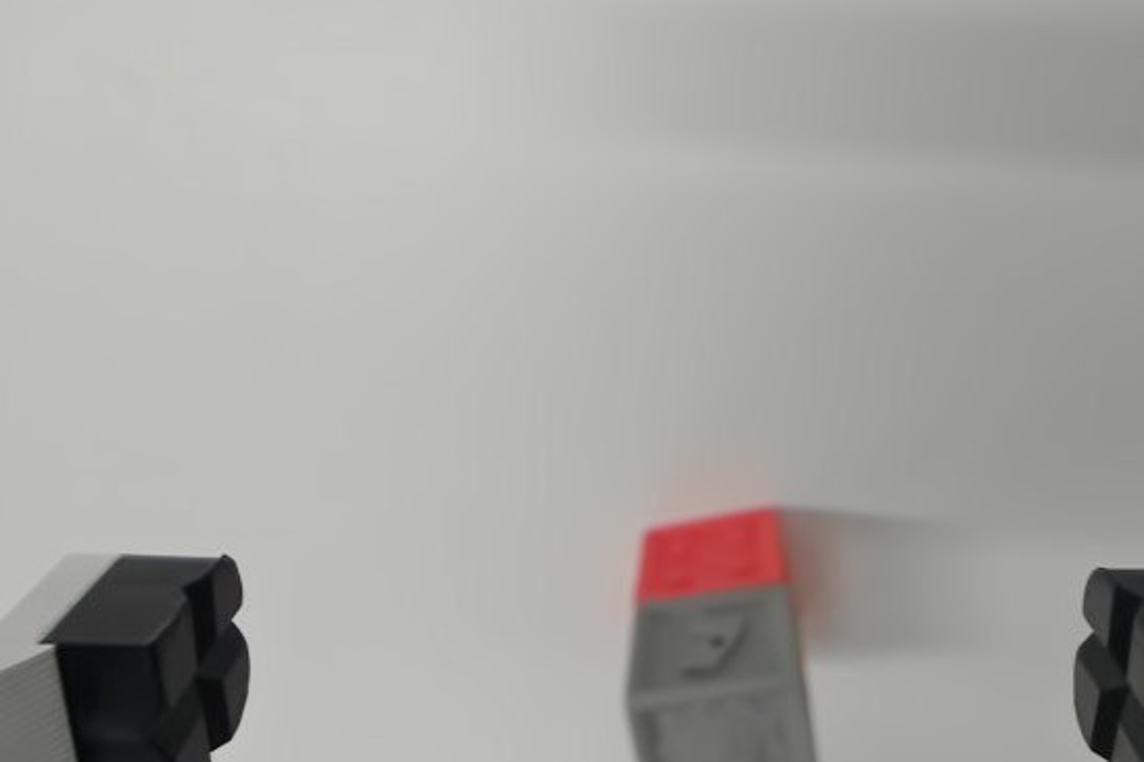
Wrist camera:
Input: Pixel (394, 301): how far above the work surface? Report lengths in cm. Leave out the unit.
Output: 0.0
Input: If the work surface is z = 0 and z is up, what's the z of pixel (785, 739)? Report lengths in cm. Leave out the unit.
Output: 10.6
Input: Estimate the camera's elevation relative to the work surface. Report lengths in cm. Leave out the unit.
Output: 38.2
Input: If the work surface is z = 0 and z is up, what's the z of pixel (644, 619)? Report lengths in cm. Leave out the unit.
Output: 6.1
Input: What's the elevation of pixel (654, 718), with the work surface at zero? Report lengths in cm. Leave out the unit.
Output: 10.5
